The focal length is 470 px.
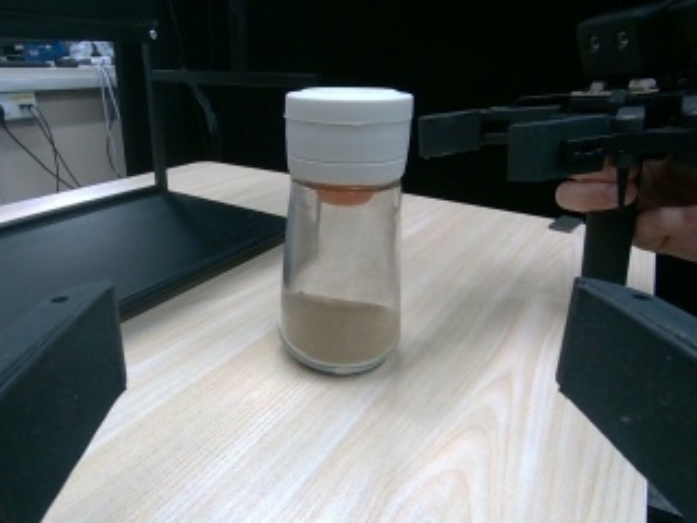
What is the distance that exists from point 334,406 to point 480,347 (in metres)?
0.104

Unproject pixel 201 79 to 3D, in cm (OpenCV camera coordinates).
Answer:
(-14.2, -17.6, 44.5)

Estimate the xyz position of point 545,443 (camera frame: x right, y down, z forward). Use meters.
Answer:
(0.087, 0.081, 0.218)

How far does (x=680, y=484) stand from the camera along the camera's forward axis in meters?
0.075

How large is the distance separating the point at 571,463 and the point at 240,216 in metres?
0.346

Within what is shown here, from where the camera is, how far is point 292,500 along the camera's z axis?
179mm

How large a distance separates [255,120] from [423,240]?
1.091 meters

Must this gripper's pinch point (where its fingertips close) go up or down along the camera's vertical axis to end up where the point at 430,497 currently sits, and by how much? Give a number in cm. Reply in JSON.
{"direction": "down", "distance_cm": 8.3}

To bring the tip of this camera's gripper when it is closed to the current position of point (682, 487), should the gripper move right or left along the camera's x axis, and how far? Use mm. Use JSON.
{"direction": "right", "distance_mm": 51}

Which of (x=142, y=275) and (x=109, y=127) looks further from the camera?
(x=109, y=127)

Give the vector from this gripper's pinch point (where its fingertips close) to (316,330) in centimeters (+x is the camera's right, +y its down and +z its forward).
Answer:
(-1.5, 2.7, 12.7)

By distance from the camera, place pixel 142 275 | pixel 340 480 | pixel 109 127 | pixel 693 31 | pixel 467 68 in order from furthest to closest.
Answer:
pixel 109 127
pixel 467 68
pixel 142 275
pixel 693 31
pixel 340 480

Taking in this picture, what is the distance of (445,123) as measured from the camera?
1.024ft

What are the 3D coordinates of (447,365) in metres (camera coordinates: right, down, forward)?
(0.055, 0.058, 0.271)

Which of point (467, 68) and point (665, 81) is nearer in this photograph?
point (665, 81)

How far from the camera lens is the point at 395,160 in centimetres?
21.5

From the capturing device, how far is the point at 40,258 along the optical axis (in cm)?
35.5

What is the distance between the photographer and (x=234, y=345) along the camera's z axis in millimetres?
276

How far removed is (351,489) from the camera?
0.609 ft

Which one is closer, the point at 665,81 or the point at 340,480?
the point at 340,480

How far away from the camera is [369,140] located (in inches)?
7.98

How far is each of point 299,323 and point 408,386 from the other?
0.214 ft

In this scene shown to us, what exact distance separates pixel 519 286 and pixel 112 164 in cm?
176.3

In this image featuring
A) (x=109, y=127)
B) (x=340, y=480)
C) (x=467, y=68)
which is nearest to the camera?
(x=340, y=480)

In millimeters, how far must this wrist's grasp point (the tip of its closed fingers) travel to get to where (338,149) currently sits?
105

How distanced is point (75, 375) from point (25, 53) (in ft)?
7.309

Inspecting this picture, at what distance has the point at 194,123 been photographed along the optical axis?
151.2 cm
